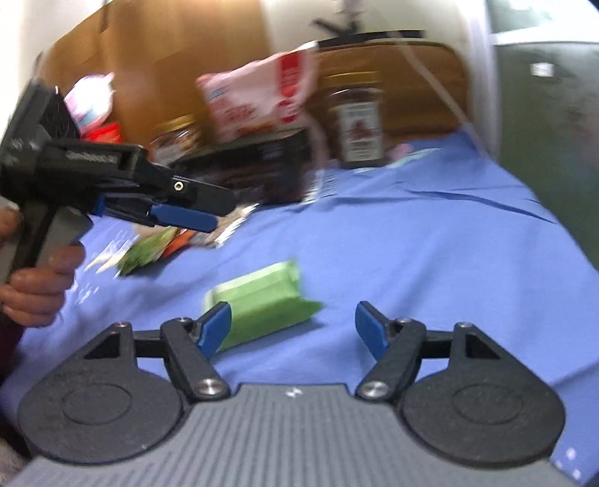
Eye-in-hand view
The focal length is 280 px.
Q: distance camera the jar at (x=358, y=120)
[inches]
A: 15.6 inches.
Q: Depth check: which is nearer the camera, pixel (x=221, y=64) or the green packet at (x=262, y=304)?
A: The green packet at (x=262, y=304).
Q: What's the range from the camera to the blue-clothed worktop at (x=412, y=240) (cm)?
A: 22.0 centimetres.
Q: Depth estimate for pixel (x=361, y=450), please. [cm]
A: 3.7 centimetres.
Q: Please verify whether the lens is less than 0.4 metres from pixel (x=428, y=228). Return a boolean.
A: True
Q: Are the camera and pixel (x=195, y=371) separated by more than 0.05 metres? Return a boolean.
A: True
